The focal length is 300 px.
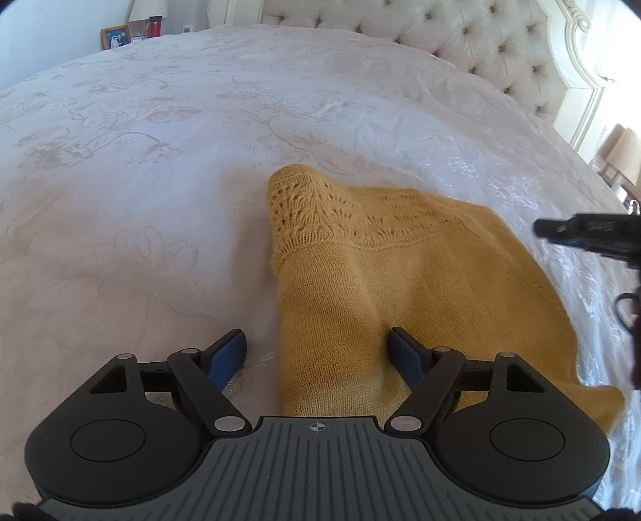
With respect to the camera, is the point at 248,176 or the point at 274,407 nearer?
the point at 274,407

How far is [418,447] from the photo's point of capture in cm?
5.3

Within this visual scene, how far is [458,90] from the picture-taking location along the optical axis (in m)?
0.62

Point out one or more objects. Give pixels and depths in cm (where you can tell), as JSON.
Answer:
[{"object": "white bedspread", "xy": [160, 160], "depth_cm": 20.3}, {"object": "mustard-yellow knitted garment", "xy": [400, 289], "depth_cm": 14.7}, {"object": "tufted cream headboard", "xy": [460, 43], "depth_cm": 75.6}, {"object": "red cup", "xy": [155, 26]}]

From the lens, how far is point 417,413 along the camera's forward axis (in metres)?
0.06

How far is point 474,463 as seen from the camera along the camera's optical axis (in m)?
0.04

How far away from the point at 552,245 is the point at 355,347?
30.4 cm

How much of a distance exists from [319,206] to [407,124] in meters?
0.34

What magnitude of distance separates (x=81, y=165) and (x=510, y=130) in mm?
826

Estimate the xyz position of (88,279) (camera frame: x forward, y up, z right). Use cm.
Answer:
(12.4, -0.6, -12.1)

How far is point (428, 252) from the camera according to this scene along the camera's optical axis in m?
0.16

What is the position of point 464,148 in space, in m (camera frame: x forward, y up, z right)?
(0.403, 0.188, 0.233)

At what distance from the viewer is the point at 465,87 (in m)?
0.63

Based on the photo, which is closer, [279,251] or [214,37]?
[279,251]

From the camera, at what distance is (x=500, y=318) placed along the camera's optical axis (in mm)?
143

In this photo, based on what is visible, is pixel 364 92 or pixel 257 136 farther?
pixel 364 92

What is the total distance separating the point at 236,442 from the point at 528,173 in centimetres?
58.3

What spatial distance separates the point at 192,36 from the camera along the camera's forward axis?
659mm
